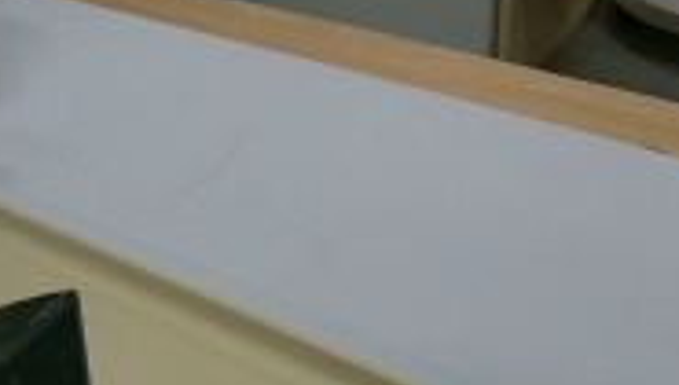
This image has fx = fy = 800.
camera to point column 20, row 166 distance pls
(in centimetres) approx. 42.5 centimetres
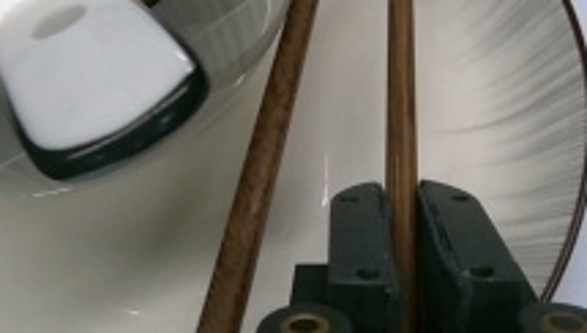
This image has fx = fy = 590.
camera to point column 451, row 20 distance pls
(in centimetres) approx. 14.6 centimetres
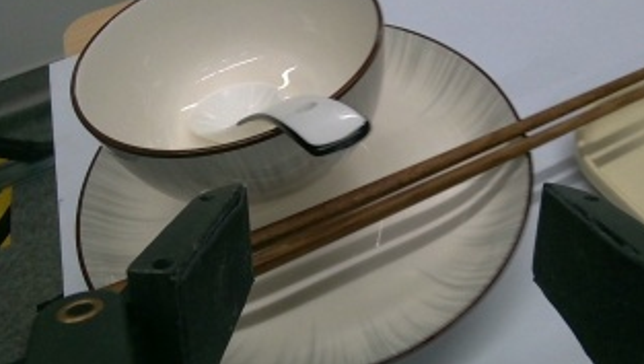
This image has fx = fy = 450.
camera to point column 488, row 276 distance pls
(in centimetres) approx. 14.1 centimetres
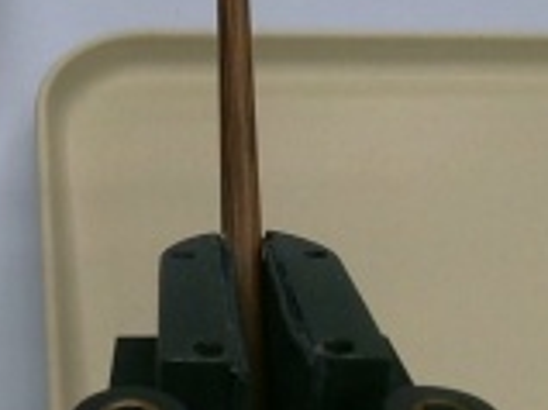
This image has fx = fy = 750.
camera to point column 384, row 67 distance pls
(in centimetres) approx. 26.0 centimetres
